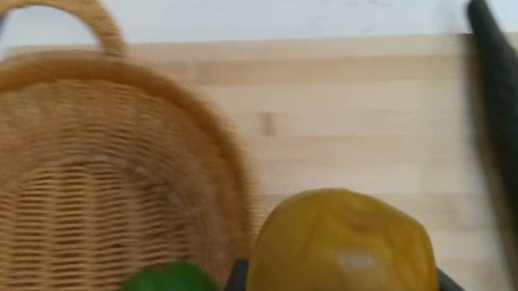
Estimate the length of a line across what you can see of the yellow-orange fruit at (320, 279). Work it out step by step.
Actual size ~ 4.9 cm
Opposite edges: (246, 279), (438, 279)
Apparent size = 438 - 246 = 192 px
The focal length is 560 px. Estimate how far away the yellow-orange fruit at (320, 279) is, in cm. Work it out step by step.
Distance = focal length * actual size / apparent size = 560 * 4.9 / 192 = 14.3 cm
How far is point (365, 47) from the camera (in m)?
0.47
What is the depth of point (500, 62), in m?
0.42
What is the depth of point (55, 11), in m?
0.52
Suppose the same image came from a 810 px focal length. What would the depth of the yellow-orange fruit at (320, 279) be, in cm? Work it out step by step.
Distance = focal length * actual size / apparent size = 810 * 4.9 / 192 = 20.7 cm
